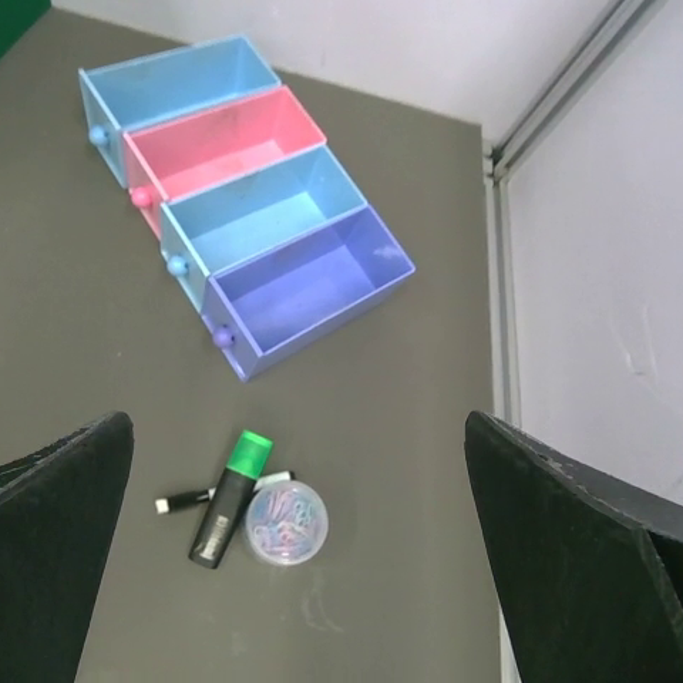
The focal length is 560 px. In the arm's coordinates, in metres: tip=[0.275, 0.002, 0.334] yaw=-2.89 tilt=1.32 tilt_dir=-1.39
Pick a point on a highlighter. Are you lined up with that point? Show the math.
Highlighter: pixel (224, 512)
Spot straight below the gripper: (204, 540)
Error right in the image: about 0.012 m
Error up in the image: about 0.020 m
Image right, in the arm's axes = (cos(yaw), sin(yaw)) = (cos(-2.89), sin(-2.89)) = (-0.969, -0.249)
Image up, in the arm's axes = (-sin(yaw), cos(yaw)) = (0.249, -0.969)
Move = error right * image right + error up * image up = 0.012 * (-0.969, -0.249) + 0.020 * (0.249, -0.969) = (-0.007, -0.022) m
Goal = tip + move = (0.275, 0.002) + (-0.007, -0.022) = (0.268, -0.020) m
Distance to move = sqrt((-0.007)^2 + (-0.022)^2) = 0.023 m
Lined up (within 0.02 m)? 0.023 >= 0.02, so no
